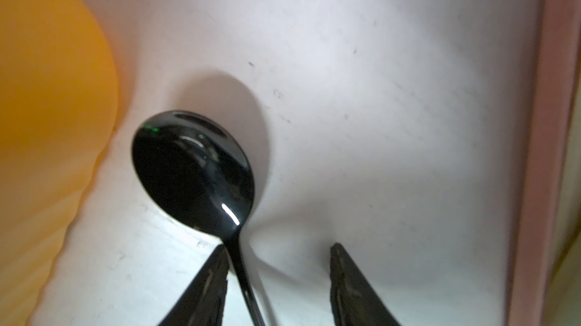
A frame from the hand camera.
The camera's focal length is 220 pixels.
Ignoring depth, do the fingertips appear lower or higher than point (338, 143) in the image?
lower
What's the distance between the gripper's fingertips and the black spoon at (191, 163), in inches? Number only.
2.1
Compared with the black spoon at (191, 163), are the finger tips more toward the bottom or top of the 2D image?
bottom
